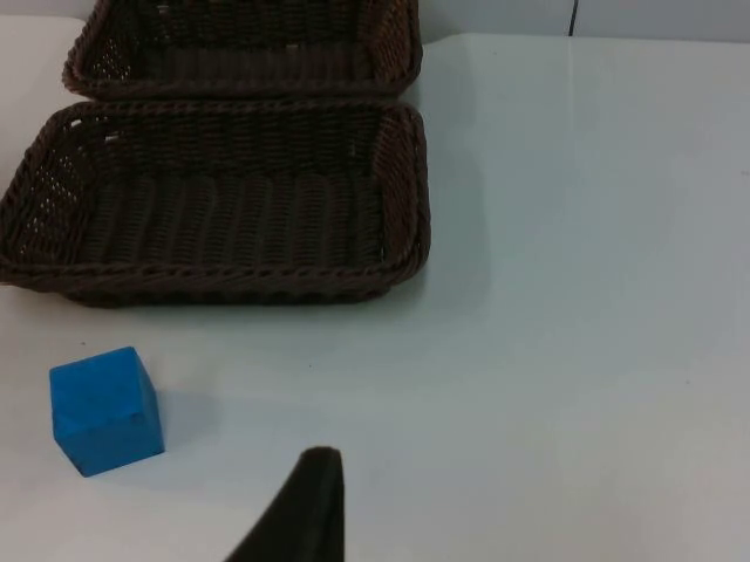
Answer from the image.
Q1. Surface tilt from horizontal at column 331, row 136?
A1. about 77 degrees

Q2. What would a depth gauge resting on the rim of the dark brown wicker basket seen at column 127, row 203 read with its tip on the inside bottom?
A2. about 5.1cm

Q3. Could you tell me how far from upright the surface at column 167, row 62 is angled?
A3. about 89 degrees

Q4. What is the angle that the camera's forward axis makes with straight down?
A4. about 42 degrees

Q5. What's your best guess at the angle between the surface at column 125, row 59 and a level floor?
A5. about 72 degrees

